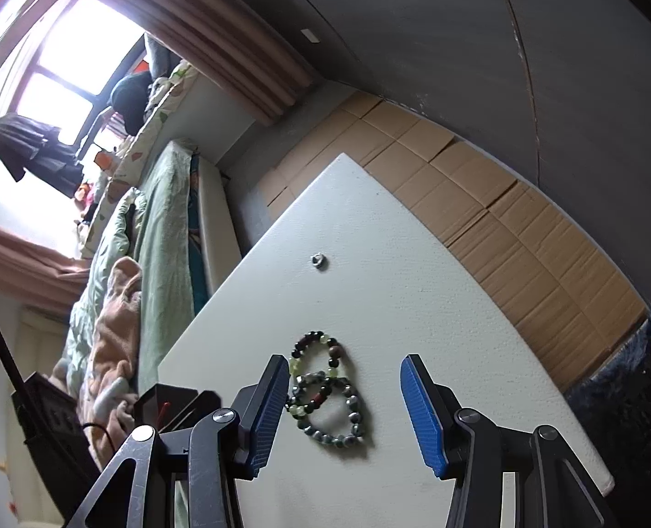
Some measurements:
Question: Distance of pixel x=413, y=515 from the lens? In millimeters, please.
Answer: 116 mm.

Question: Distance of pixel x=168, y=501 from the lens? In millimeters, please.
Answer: 47 mm.

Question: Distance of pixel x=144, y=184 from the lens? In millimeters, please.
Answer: 1278 mm.

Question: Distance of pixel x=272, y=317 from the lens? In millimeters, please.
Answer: 258 mm.

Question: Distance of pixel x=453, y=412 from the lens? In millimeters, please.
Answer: 75 mm.

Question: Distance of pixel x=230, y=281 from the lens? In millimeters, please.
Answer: 328 mm.

